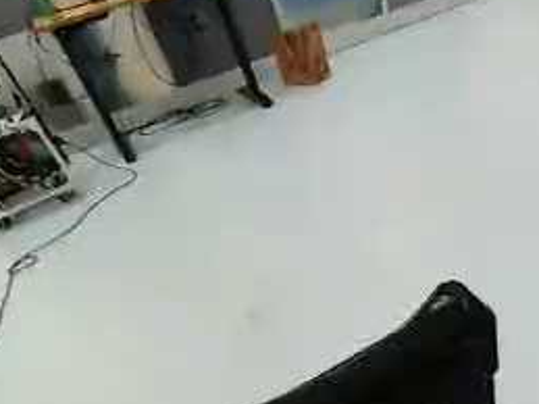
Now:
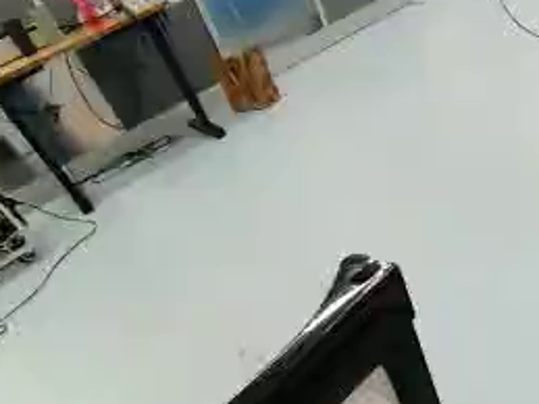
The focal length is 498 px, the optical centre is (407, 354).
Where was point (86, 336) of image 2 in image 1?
[110, 277]
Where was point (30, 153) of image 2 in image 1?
[83, 96]
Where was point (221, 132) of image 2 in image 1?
[269, 102]
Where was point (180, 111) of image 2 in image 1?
[232, 76]
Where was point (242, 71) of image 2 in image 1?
[298, 46]
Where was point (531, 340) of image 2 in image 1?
[528, 341]
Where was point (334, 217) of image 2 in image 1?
[361, 199]
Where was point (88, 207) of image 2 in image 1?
[131, 156]
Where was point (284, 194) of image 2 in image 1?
[318, 170]
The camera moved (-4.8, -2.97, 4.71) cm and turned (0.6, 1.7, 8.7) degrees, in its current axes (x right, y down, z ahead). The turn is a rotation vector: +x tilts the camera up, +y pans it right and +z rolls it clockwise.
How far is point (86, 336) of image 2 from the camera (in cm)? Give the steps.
In image 1: (110, 277)
Lens distortion: small
Without the rotation = (110, 277) rotated by (-0.6, -1.7, -8.7) degrees = (82, 329)
Disparity in y = 329 − 336 = -7 px, too small to triangulate
Depth ≈ 185.5 cm
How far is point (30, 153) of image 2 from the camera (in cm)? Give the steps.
In image 1: (83, 96)
Lens distortion: small
Without the rotation = (83, 96) rotated by (-0.6, -1.7, -8.7) degrees = (27, 151)
Disparity in x = 27 − 30 = -3 px, too small to triangulate
Depth ≈ 287.3 cm
